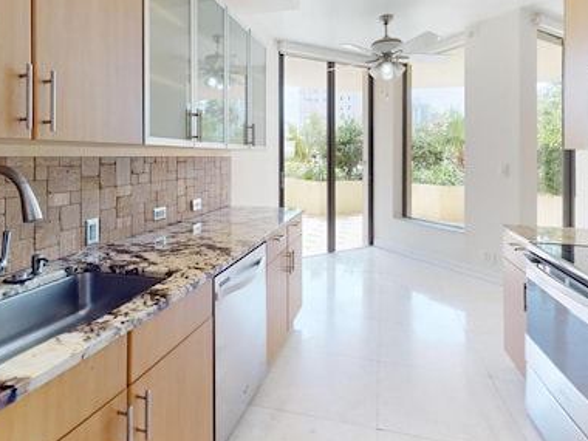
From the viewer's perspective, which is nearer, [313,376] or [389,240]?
[313,376]

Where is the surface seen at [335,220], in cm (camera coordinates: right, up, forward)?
(55, 0, 615)

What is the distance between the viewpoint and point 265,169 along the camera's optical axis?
483 centimetres

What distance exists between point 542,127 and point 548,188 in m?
0.62

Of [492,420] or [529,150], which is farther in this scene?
[529,150]

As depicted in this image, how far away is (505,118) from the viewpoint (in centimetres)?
456

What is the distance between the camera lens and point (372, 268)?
5.38 m

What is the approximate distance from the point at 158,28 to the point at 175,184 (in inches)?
44.3

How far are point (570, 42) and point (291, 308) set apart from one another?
2280 millimetres

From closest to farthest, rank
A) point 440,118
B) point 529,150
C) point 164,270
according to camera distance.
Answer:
point 164,270 < point 529,150 < point 440,118

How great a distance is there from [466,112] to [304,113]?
1.99 meters

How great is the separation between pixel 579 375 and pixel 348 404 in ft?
3.57

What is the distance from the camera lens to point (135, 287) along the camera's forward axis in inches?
61.6

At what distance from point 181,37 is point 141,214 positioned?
933mm

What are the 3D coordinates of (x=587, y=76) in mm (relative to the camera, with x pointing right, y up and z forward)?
(1449, 714, 2257)

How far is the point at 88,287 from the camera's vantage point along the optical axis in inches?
63.2

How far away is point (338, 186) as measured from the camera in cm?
619

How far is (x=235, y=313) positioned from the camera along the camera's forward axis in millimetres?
1924

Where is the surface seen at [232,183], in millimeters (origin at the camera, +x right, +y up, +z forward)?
(-562, 337, 4013)

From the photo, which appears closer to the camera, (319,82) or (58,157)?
(58,157)

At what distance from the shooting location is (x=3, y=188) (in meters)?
1.48

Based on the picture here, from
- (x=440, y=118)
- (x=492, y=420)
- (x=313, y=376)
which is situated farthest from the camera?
(x=440, y=118)

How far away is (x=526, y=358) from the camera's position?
7.24 ft
